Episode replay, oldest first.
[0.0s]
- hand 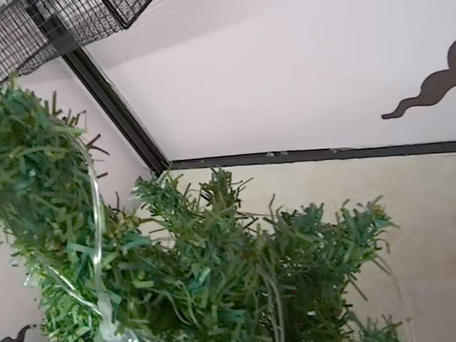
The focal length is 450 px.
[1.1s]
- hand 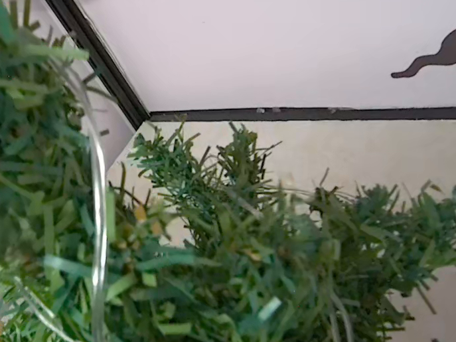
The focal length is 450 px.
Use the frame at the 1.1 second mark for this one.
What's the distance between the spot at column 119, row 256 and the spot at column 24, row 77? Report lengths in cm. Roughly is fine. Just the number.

4

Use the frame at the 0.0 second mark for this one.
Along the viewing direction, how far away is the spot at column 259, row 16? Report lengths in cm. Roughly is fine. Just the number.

64

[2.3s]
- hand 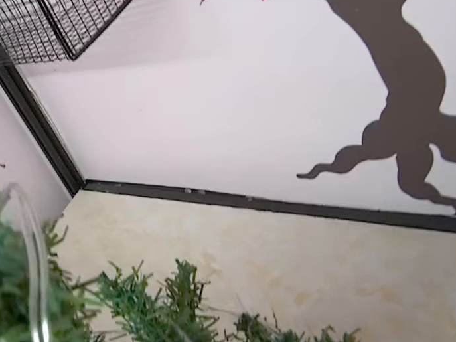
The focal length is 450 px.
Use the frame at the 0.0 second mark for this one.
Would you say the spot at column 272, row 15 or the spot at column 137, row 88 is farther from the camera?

spot at column 137, row 88

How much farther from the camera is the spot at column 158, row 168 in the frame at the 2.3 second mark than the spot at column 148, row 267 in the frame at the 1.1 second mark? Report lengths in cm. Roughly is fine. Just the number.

69

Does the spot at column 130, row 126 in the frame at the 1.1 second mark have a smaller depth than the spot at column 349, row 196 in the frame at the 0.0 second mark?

no

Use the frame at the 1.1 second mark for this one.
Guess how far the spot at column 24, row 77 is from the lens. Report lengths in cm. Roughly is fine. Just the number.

8

